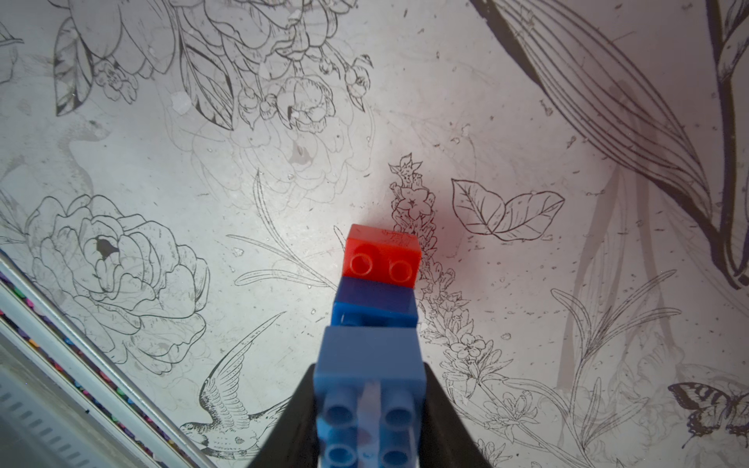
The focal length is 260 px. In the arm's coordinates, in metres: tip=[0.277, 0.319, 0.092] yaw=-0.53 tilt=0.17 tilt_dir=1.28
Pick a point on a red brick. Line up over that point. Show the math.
Red brick: pixel (381, 260)
Going straight down, the gripper lands at: (370, 379)
Offset right in the image ≈ 0.004 m
Offset up in the image ≈ 0.033 m
Image right, in the arm's axes = (cos(yaw), sin(yaw)) = (cos(-0.53), sin(-0.53)) = (0.863, -0.506)
Image up, in the arm's axes = (-sin(yaw), cos(yaw)) = (0.506, 0.863)
Move = offset right × image right + offset up × image up = 0.004 × (0.863, -0.506) + 0.033 × (0.506, 0.863) = (0.020, 0.026) m
Target = tip + move = (0.277, 0.319) + (0.020, 0.026) = (0.297, 0.345) m
Length of the move = √(0.020² + 0.026²) = 0.033 m
Lined up before moving (within 0.02 m)? 0.033 ≥ 0.02, so no
